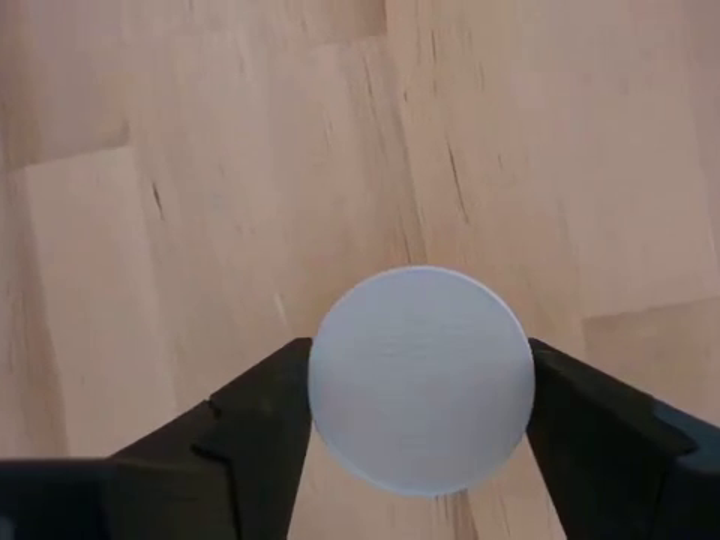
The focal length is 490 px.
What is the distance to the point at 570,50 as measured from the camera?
0.516ft

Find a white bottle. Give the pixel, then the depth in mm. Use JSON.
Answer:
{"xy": [419, 380], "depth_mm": 94}

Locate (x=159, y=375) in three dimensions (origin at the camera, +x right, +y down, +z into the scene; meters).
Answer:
(-0.069, 0.036, 0.169)

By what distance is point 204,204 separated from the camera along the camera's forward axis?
0.167m

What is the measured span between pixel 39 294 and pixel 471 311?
155mm

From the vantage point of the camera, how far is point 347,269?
16.4cm

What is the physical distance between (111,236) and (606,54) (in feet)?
0.581

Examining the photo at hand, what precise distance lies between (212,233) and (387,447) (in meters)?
0.104

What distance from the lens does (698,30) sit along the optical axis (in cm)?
15.4

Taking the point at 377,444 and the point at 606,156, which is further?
the point at 606,156

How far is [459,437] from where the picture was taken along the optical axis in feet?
0.304

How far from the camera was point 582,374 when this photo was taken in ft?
0.276

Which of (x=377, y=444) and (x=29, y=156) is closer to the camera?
(x=377, y=444)

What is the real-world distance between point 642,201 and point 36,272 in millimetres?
207

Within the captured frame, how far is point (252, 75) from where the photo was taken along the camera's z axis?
16.6cm

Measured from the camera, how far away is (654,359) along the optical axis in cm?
15.6

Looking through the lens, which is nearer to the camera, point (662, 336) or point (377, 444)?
point (377, 444)

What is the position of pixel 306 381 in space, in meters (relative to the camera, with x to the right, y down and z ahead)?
(-0.010, 0.021, 0.094)
